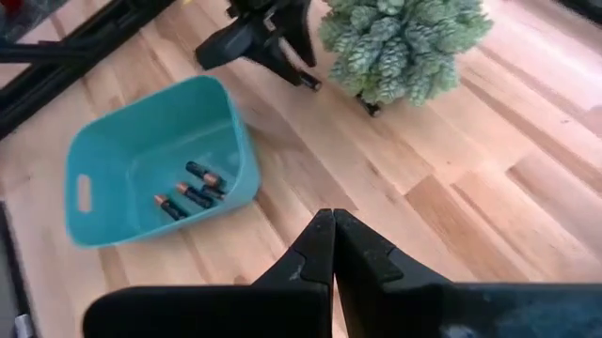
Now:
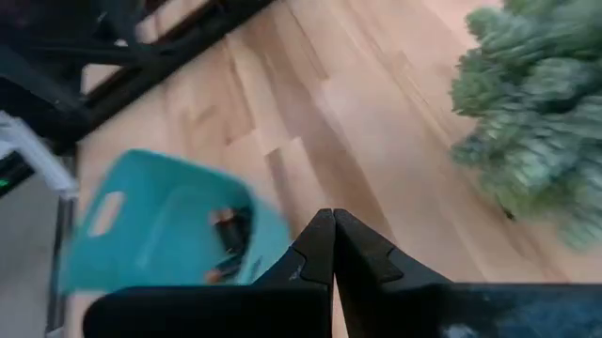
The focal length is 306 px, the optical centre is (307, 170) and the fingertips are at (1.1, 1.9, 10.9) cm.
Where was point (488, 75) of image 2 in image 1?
[336, 22]
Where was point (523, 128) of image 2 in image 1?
[353, 44]
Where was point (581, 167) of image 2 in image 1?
[380, 56]
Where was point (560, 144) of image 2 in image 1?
[370, 46]
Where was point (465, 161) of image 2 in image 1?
[335, 77]
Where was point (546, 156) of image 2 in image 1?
[364, 53]
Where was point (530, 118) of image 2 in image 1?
[355, 39]
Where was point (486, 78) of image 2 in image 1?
[335, 24]
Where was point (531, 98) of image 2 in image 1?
[355, 28]
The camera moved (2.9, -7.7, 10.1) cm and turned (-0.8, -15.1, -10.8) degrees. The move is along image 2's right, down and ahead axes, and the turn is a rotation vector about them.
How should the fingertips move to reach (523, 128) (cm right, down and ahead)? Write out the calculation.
In image 1: (353, 44)
Lens distortion: small
With the camera's turn undone = (353, 44) rotated by (0.8, 15.1, 10.8) degrees = (468, 47)
Shift in y = 47 - 128 = -81 px
Pixels from centre = 47 - 170 = -123 px
Depth = (focal length * move down - pixels from centre * move ahead) / shift = (306 * (-7.7) - (-123) * 10.1) / (-81) = (-2356.2 - (-1242.3)) / (-81) = -1113.9 / (-81) = 13.8 cm
Right of the camera ~ 9.9 cm
Down from the camera ~ -1.9 cm
From the fingertips = (right, down, depth) - fingertips = (9.9, -1.9, 13.8) - (1.1, 1.9, 10.9) = (8.8, -3.8, 2.9) cm
Between the fingers? no
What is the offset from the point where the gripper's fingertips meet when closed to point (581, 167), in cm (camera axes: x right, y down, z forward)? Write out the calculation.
In image 1: (380, 56)
Lens distortion: small
With the camera's turn undone = (380, 56) rotated by (0.8, 15.1, 10.8) degrees = (498, 63)
Shift in y = 63 - 167 = -104 px
Pixels from centre = 63 - 170 = -107 px
Depth = (focal length * move down - pixels from centre * move ahead) / shift = (306 * (-7.7) - (-107) * 10.1) / (-104) = (-2356.2 - (-1080.7)) / (-104) = -1275.5 / (-104) = 12.3 cm
Right of the camera ~ 11.2 cm
Down from the camera ~ -0.1 cm
From the fingertips = (right, down, depth) - fingertips = (11.2, -0.1, 12.3) - (1.1, 1.9, 10.9) = (10.1, -2.0, 1.4) cm
Between the fingers? no
